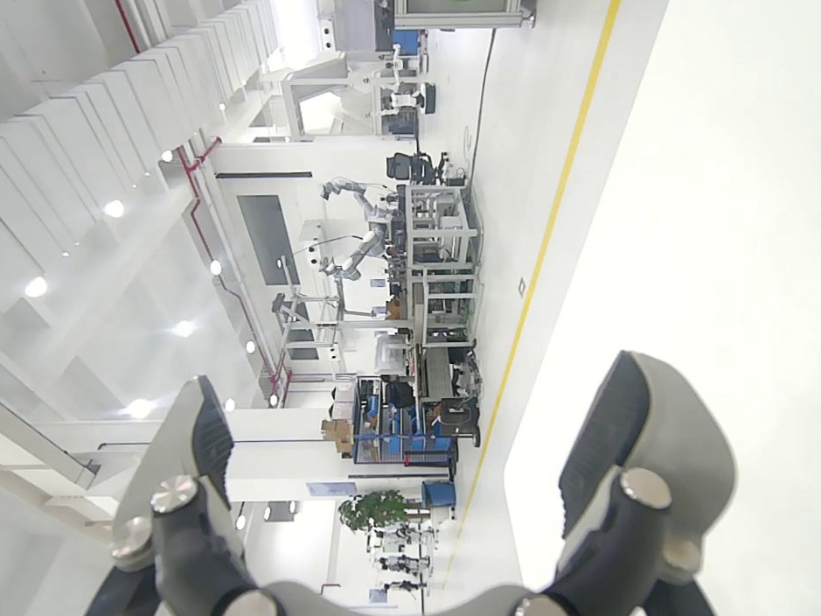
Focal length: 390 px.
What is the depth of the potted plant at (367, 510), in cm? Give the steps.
True size ≈ 114.2 cm
Edges: (340, 516), (408, 503)
Size in the image = √((408 − 340)² + (516 − 503)²) = 69 px
Depth = focal length × true size ÷ size in the image = 390 × 114.2 ÷ 69 = 645.5 cm
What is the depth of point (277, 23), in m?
6.025
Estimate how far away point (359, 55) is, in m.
5.951
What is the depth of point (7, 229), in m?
3.108
